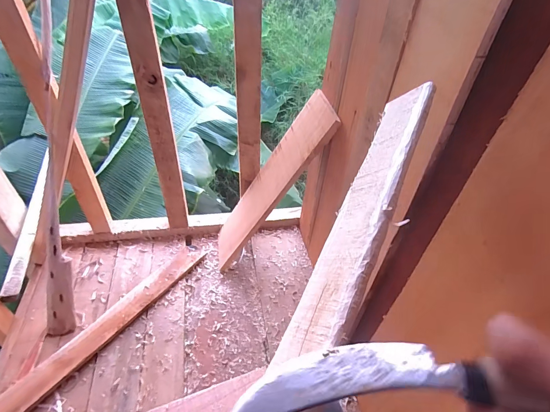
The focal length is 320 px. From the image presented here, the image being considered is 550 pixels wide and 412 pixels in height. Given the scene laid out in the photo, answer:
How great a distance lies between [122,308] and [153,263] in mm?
144

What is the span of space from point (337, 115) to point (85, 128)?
1.40 m

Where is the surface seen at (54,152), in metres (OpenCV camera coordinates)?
(-0.434, -0.105, 0.628)

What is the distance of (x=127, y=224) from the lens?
875 mm

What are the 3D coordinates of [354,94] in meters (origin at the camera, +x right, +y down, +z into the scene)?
(0.132, -0.185, 0.530)

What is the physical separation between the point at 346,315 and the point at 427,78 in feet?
0.98

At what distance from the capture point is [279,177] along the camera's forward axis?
2.298ft

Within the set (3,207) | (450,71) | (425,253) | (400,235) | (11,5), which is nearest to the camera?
(450,71)

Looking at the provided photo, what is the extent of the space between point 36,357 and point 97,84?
145.6cm

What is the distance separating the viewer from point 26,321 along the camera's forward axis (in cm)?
70.5

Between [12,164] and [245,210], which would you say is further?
[12,164]

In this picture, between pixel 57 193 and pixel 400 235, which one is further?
pixel 57 193

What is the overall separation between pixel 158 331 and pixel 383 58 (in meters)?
0.70

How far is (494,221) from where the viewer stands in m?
0.29

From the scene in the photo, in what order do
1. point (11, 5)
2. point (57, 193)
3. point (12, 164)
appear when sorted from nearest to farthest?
point (11, 5)
point (57, 193)
point (12, 164)

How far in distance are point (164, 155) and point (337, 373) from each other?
0.69 metres

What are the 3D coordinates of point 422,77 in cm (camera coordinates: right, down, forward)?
(16.8, -14.7, 36.5)

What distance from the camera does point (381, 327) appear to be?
51.8 centimetres

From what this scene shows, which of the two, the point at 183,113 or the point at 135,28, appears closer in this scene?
the point at 135,28

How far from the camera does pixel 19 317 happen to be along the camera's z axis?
0.72 meters

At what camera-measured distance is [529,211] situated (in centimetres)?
25.6

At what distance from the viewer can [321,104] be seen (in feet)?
2.09

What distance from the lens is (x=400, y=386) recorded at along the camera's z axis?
150mm
